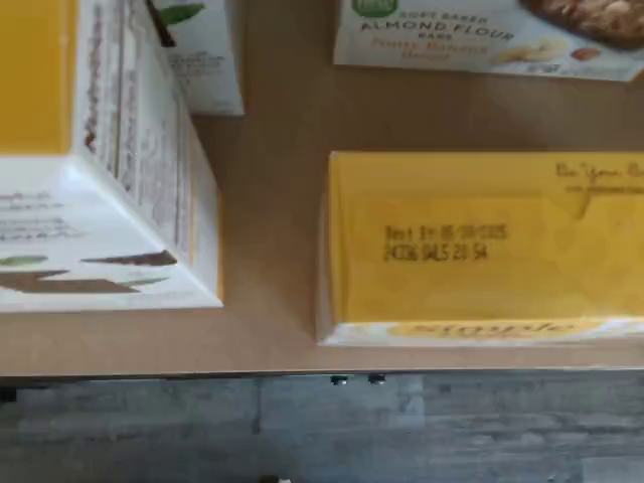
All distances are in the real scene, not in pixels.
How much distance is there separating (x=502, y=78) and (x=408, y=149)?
6.4 cm

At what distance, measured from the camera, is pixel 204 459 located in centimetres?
95.6

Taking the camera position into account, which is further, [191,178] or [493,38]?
[493,38]

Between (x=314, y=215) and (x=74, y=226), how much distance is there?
0.172 metres

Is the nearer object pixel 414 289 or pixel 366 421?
pixel 414 289

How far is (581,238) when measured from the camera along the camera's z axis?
0.156 meters

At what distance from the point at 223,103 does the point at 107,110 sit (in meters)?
0.182

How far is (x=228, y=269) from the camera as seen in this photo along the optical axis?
281 millimetres

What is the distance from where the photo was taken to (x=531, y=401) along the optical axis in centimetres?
100.0

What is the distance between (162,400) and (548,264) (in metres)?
0.910

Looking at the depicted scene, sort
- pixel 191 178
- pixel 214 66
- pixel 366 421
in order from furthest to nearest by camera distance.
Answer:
pixel 366 421
pixel 214 66
pixel 191 178

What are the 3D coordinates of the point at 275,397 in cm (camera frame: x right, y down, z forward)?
(-9.0, 23.5, 98.1)

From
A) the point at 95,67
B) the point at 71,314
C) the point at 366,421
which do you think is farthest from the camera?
the point at 366,421

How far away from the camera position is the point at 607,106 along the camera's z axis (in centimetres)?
31.2

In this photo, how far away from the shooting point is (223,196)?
288 mm

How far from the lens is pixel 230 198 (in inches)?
11.32

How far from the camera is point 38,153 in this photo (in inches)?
3.47

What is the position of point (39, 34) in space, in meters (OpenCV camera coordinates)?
(-0.042, -0.032, 0.088)

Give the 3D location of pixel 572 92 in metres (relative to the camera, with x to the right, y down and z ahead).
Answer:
(0.123, -0.082, 0.312)

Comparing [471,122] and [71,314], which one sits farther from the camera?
[471,122]

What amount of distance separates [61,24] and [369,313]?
3.53 inches

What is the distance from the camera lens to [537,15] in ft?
0.869

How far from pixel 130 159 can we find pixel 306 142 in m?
0.182
